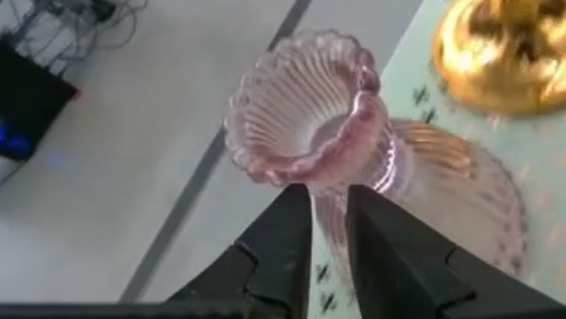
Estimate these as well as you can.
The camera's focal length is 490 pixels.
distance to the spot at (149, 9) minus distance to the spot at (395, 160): 2315 millimeters
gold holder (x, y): (532, 17)
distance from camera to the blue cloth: Not in view
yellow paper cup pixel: Not in frame
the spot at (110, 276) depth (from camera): 1826 millimeters
